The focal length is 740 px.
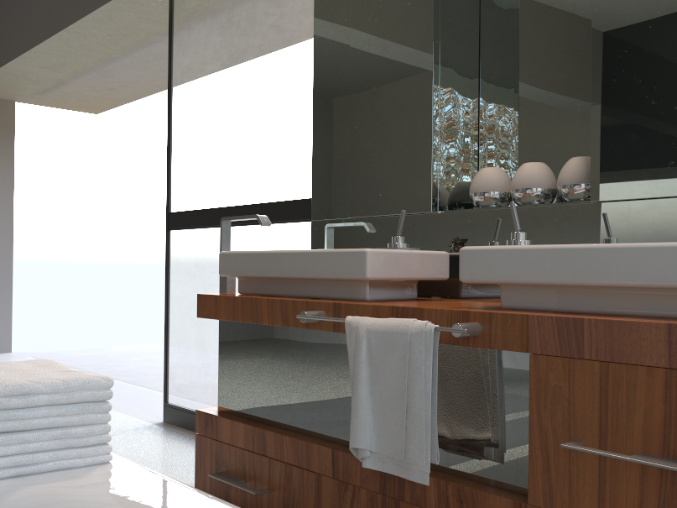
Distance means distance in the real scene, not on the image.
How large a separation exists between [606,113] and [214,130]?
179 inches

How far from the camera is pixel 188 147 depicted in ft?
20.8

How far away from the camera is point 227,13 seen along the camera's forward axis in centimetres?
904

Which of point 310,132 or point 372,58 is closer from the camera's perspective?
point 372,58

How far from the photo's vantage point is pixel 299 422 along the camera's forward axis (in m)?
2.21

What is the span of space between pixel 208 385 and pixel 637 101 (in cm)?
767

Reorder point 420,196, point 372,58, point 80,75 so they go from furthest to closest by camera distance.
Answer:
point 80,75 > point 372,58 > point 420,196

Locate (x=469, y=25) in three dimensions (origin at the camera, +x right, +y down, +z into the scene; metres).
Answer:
(0.44, -0.76, 2.51)

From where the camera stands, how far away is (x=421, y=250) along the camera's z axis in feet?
7.18

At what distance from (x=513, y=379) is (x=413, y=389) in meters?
0.22

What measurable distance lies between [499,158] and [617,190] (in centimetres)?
61

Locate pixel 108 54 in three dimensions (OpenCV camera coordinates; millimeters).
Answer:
(-1637, -1422, 5301)

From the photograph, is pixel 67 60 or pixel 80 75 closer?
pixel 67 60

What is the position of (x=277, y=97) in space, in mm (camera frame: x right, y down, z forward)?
(-465, -1183, 5656)

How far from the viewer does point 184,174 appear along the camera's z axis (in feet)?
20.8

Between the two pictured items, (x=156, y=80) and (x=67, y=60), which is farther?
(x=156, y=80)

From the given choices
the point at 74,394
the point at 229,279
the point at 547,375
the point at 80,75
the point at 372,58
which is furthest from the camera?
the point at 80,75

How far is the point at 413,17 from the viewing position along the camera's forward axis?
96.6 inches

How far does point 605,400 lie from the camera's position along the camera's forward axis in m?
1.44

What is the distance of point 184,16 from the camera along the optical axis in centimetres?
949

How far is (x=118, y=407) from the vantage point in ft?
13.8

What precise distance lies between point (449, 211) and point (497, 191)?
0.17 metres

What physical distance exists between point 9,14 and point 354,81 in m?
4.01
